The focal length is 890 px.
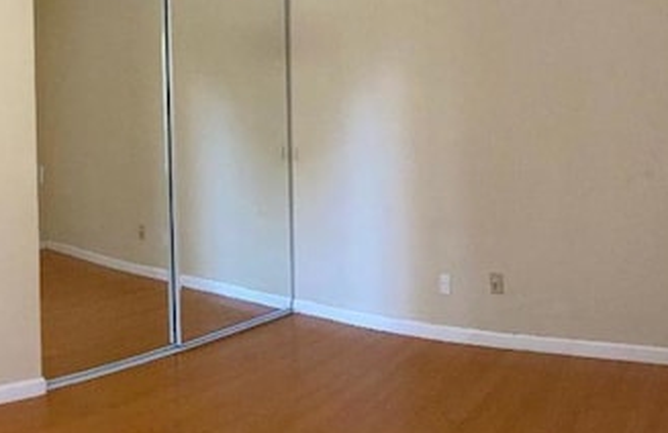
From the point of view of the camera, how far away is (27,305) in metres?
4.11

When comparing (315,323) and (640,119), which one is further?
(315,323)

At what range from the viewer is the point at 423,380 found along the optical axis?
461 cm

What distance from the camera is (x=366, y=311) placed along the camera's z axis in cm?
576

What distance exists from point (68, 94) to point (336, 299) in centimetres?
229

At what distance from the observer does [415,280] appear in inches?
218

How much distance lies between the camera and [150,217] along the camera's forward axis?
5.01 metres

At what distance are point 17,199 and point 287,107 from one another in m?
2.36

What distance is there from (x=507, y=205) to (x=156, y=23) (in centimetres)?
223

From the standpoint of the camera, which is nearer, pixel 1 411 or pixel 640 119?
pixel 1 411

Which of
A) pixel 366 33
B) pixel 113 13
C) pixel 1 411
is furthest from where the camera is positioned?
pixel 366 33

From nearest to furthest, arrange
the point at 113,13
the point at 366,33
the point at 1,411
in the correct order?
the point at 1,411
the point at 113,13
the point at 366,33

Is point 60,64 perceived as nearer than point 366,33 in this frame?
Yes

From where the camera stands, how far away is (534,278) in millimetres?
5176

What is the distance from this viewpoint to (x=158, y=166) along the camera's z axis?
16.5 ft

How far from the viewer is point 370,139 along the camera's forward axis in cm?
564

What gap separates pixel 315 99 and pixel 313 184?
558 mm

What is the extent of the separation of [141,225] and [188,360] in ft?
2.66

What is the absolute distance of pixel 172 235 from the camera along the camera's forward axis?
5099 millimetres

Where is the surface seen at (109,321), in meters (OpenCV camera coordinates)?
(-1.25, 0.59, 4.86)

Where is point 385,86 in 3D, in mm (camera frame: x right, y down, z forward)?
(299, -785, 5556)

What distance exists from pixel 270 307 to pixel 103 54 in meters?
2.09

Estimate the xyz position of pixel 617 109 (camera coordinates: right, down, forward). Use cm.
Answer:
(146, -55, 491)
